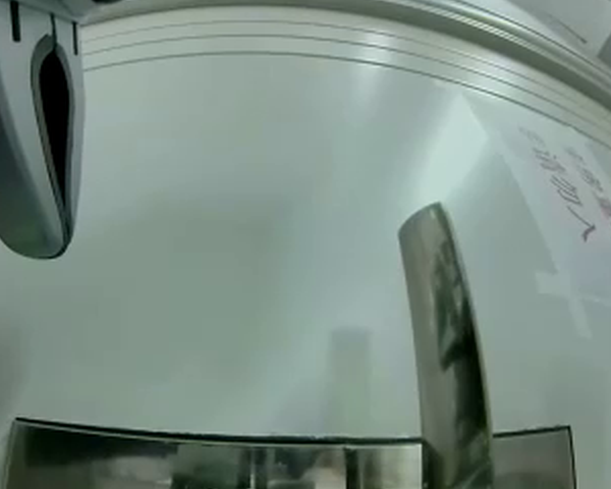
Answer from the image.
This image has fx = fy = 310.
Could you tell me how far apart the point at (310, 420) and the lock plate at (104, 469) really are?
10.6 centimetres
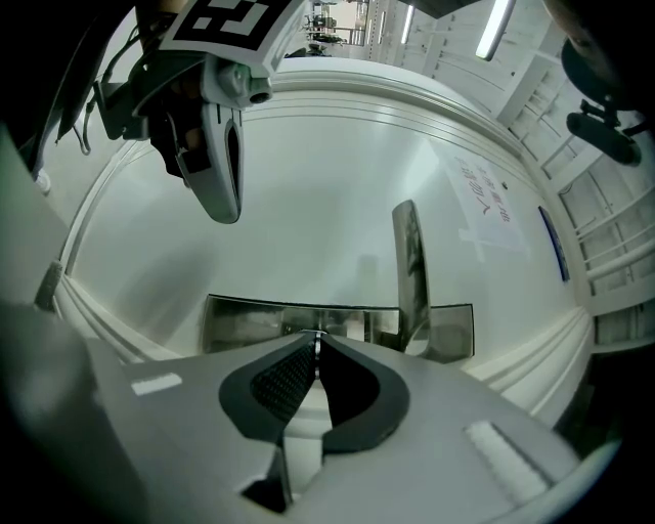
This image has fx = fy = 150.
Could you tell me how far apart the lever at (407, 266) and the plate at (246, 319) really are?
16.5 centimetres
